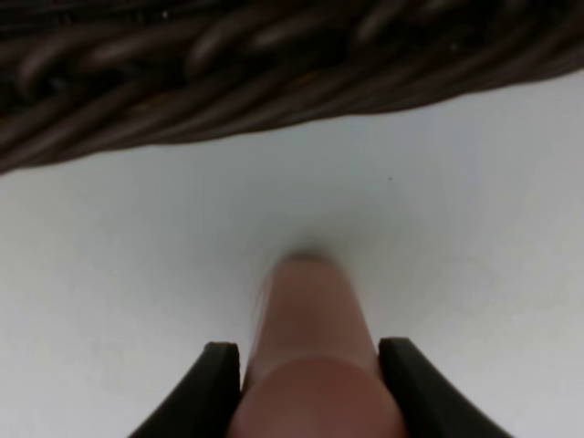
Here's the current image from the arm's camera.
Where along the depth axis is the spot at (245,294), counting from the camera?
0.167 m
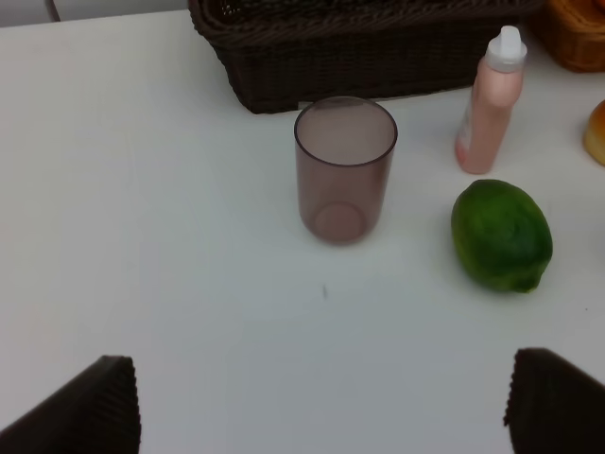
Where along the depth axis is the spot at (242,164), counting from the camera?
0.525 m
